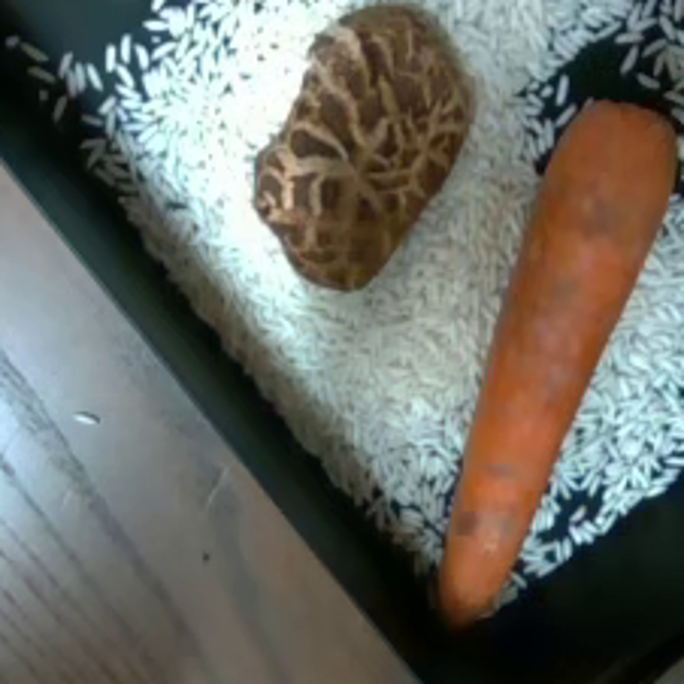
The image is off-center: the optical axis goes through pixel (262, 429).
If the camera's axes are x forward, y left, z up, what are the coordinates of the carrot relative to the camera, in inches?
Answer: (8.5, -3.0, 2.2)
